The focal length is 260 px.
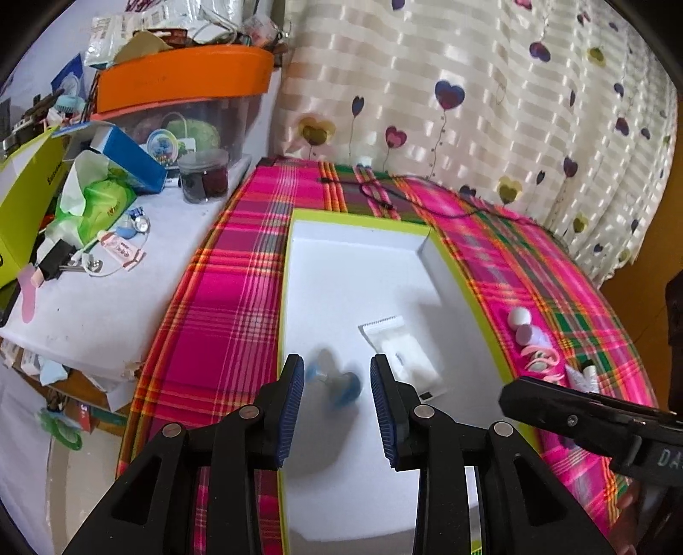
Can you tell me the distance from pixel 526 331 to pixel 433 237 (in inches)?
5.47

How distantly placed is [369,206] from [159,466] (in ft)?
1.205

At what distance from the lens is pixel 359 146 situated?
478 millimetres

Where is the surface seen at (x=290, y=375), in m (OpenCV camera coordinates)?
(-0.020, 0.033, 0.101)

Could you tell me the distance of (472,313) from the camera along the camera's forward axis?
19.7 centimetres

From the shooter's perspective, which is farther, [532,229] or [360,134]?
[532,229]

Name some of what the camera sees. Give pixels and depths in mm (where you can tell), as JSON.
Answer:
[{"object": "white packet", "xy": [401, 354], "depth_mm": 175}, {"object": "black cable", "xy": [388, 206]}, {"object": "orange-lidded bin", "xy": [183, 77]}]

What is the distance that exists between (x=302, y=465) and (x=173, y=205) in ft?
1.111

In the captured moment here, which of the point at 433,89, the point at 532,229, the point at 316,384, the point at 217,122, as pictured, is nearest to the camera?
the point at 316,384

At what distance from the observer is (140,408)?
0.120m

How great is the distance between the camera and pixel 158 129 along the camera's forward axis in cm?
26.9

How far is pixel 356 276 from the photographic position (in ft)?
0.784

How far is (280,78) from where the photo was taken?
362 mm

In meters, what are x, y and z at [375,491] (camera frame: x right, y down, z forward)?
(0.020, 0.110, 0.116)

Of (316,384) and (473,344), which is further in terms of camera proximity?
(473,344)

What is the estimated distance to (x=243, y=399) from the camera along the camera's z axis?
144 millimetres

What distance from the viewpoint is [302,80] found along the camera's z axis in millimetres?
331

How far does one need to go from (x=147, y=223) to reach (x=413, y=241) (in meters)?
0.302
